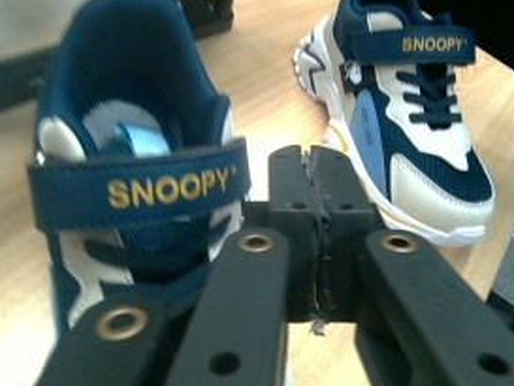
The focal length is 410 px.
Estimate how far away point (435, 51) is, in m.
0.245
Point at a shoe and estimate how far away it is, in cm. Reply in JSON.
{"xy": [379, 53], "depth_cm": 25.3}
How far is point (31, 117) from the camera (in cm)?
23.7
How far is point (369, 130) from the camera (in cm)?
25.8
